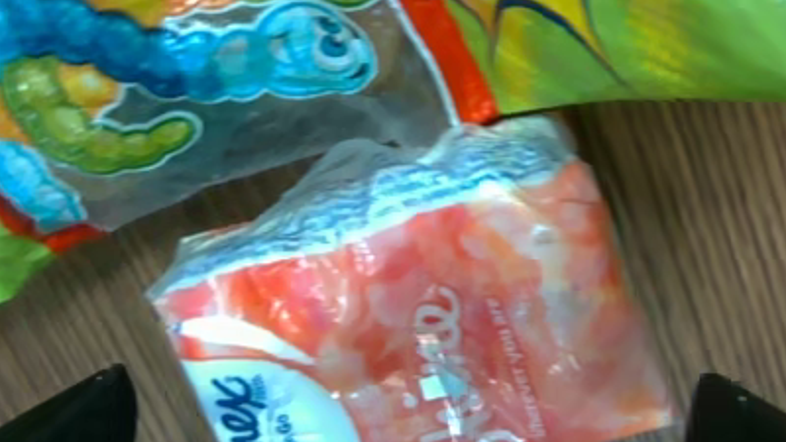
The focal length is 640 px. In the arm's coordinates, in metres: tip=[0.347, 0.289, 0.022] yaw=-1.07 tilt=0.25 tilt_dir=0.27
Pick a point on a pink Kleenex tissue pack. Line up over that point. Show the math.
Pink Kleenex tissue pack: at (417, 332)
Going straight down, the gripper lands at: (409, 404)
Offset right in the picture ≈ 0.001 m
Offset up in the picture ≈ 0.012 m
Picture right, in the arm's axes = (cos(yaw), sin(yaw)) = (cos(-1.07), sin(-1.07)) = (0.480, -0.877)
Picture up, in the arm's axes = (-sin(yaw), cos(yaw)) = (0.877, 0.480)
Move = offset right · picture right + offset up · picture up = 0.001 · (0.480, -0.877) + 0.012 · (0.877, 0.480) = (0.011, 0.005) m
Target = tip + move = (0.347, 0.289) + (0.011, 0.005) = (0.358, 0.294) m
Length of the move = √(0.011² + 0.005²) = 0.012 m
Already lined up (within 0.02 m)? 0.012 < 0.02, so yes
